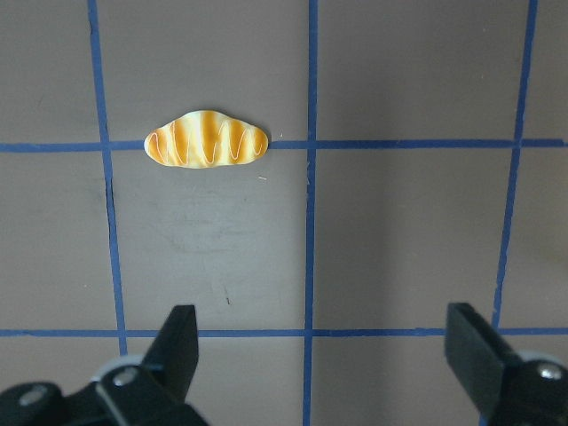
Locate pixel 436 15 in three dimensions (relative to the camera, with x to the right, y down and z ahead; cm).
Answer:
(15.6, -21.1, 44.6)

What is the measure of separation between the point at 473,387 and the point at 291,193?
14.88 inches

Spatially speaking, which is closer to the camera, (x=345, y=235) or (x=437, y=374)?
(x=345, y=235)

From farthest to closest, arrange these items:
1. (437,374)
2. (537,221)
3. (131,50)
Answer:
1. (437,374)
2. (537,221)
3. (131,50)

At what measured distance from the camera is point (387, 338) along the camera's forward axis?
20.94 inches

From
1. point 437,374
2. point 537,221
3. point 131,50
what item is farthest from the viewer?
point 437,374

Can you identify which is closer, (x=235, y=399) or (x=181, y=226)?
(x=181, y=226)

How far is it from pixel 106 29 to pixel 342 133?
0.922 ft

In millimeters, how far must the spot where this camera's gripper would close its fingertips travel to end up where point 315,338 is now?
393

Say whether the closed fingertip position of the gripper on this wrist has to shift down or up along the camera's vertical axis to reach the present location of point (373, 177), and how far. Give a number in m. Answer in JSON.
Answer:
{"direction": "up", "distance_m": 0.079}

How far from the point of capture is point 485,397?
4.45 inches

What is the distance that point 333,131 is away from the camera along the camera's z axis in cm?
47.3

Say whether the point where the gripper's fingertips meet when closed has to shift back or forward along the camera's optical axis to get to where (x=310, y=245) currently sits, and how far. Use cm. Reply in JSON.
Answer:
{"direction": "forward", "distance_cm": 34.5}

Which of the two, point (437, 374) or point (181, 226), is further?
point (437, 374)

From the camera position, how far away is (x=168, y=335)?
12.0cm

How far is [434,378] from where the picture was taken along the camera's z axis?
21.45 inches

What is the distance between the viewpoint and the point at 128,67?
45.7 cm

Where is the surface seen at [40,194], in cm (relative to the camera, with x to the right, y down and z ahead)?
(-29.6, -2.0, 48.8)

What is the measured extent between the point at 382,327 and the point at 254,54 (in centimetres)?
36.3

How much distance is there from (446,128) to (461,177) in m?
0.061

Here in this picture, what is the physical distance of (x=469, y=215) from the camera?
49.6 centimetres

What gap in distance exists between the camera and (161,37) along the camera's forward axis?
1.478ft

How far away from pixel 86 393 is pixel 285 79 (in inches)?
16.11

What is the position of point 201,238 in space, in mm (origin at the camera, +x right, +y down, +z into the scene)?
(-108, 32, 501)

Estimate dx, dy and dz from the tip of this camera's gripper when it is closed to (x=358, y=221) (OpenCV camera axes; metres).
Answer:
(0.069, -0.027, 0.338)

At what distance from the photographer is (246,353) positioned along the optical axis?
536mm

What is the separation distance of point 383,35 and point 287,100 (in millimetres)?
126
